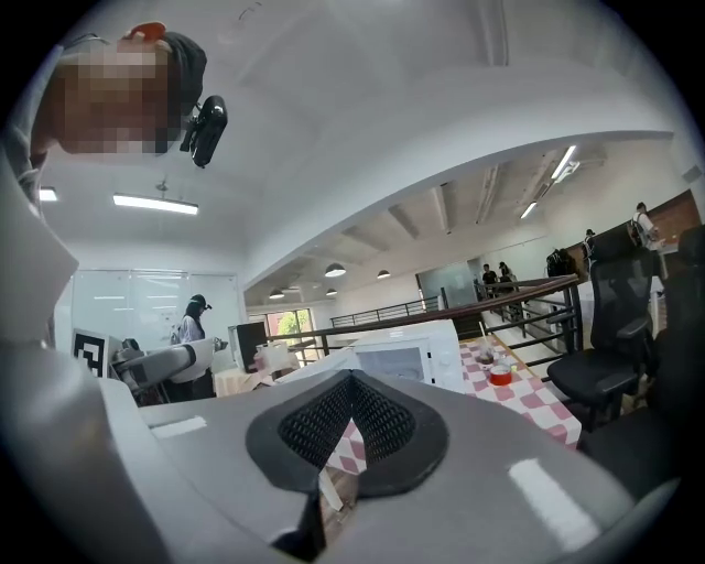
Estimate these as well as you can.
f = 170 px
Seen from the camera, of the spot at (324,229) and the spot at (463,289) the further one is the spot at (463,289).
Seen from the camera, the spot at (237,214) lies at a depth of 3.0 m.
The camera sees the spot at (348,282) at a depth of 7.5 m.
With the spot at (334,231) set to zero depth, the spot at (232,236) sits at 1.2 m.
Seen from the camera, the spot at (478,243) lies at a depth of 5.1 m.
The spot at (463,289) and the spot at (348,282) are 4.8 m apart.
A straight line from the spot at (478,243) to the spot at (232,236) would be 7.5 m long.
